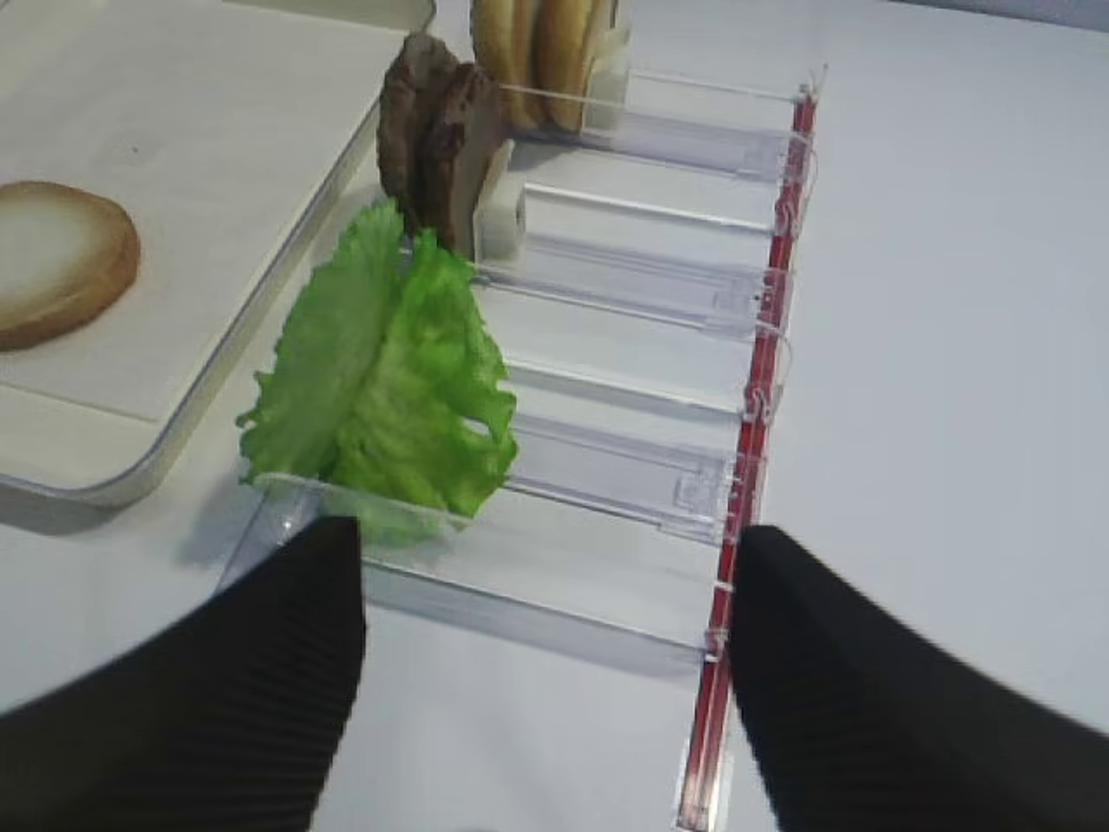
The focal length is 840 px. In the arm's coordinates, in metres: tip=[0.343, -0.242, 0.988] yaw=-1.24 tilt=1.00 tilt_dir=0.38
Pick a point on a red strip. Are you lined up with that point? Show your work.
Red strip: at (714, 697)
Where the gripper would land if it went straight down: (593, 809)
Offset right in the image ~ 0.043 m
Offset up in the image ~ 0.035 m
Image right, in the arm's axes = (cos(yaw), sin(yaw)) = (cos(-1.24), sin(-1.24)) = (0.325, -0.946)
Image up, in the arm's axes = (-sin(yaw), cos(yaw)) = (0.946, 0.325)
Move = offset right * image right + offset up * image up = 0.043 * (0.325, -0.946) + 0.035 * (0.946, 0.325) = (0.047, -0.029) m
Target = tip + move = (0.343, -0.242) + (0.047, -0.029) = (0.390, -0.271) m
Length of the move = sqrt(0.047**2 + (-0.029)**2) = 0.055 m
Lined up (within 0.02 m)? 0.055 >= 0.02, so no
